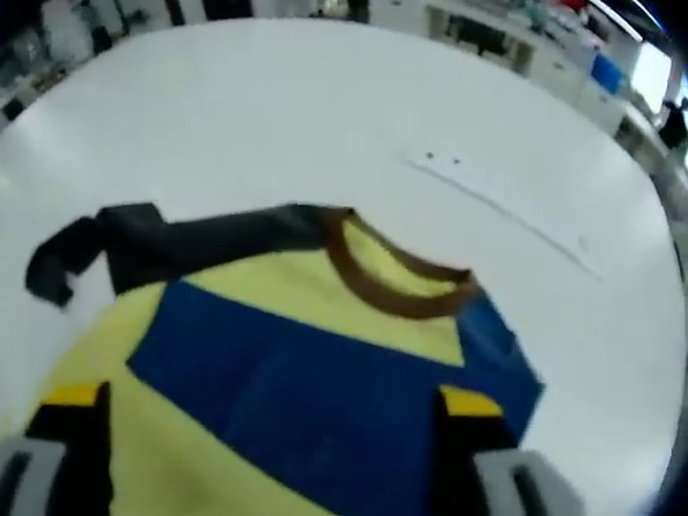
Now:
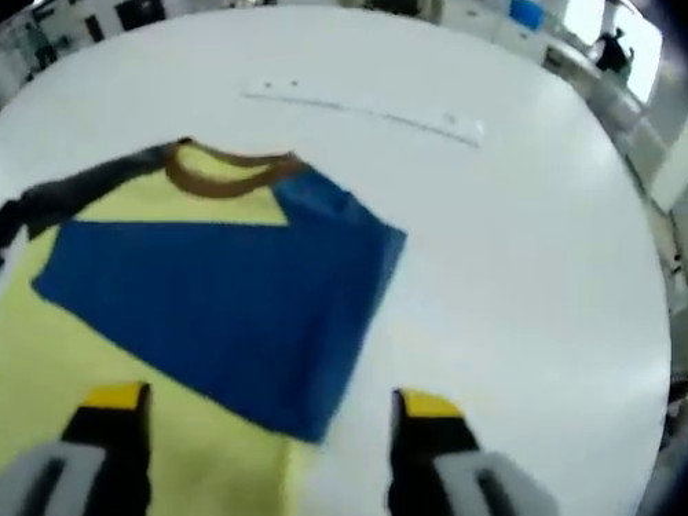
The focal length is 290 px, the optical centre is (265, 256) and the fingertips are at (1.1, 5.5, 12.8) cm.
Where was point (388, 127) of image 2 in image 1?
[528, 239]
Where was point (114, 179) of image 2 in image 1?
[252, 243]
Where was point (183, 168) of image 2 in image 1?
[357, 261]
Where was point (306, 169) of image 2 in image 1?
[482, 297]
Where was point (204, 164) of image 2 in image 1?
[381, 261]
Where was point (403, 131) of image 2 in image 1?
[540, 246]
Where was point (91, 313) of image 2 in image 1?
[219, 422]
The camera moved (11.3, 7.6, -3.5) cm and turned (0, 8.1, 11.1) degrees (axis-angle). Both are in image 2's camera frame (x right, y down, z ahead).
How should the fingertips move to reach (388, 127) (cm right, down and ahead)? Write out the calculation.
Same point in image 1: (528, 239)
Lens distortion: too large to triangulate
Estimated depth ≈ 26.9 cm
Right of the camera ≈ 13.2 cm
Down from the camera ≈ -13.9 cm
Offset = (right, down, depth) − fingertips = (13.2, -13.9, 26.9) − (1.1, 5.5, 12.8) = (12.1, -19.4, 14.1) cm
Between the fingers? no
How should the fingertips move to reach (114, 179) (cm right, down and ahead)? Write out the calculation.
Same point in image 1: (252, 243)
Lens distortion: too large to triangulate
Estimated depth ≈ 27.0 cm
Right of the camera ≈ -16.0 cm
Down from the camera ≈ -8.2 cm
Offset = (right, down, depth) − fingertips = (-16.0, -8.2, 27.0) − (1.1, 5.5, 12.8) = (-17.1, -13.7, 14.2) cm
Between the fingers? no
